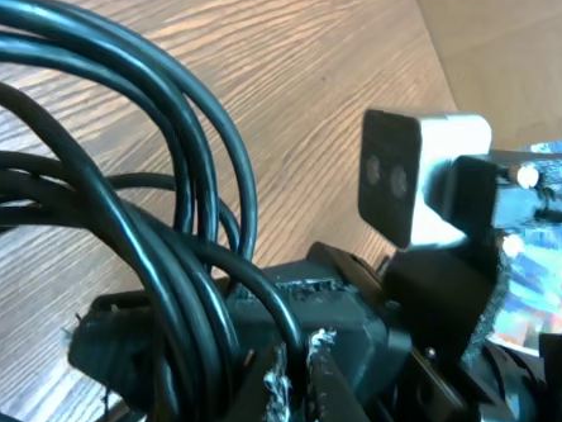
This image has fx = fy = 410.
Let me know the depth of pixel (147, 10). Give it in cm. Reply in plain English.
The camera sees pixel (147, 10) at a depth of 35.6cm.
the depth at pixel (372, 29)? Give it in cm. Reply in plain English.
The estimated depth of pixel (372, 29) from the camera is 60.8cm.
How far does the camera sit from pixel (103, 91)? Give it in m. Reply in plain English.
The range from the camera to pixel (103, 91) is 0.323m.
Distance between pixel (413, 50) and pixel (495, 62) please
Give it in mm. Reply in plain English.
The distance separating pixel (413, 50) and pixel (495, 62) is roughly 160mm.
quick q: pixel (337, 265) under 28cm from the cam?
yes
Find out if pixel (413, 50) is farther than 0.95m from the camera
no
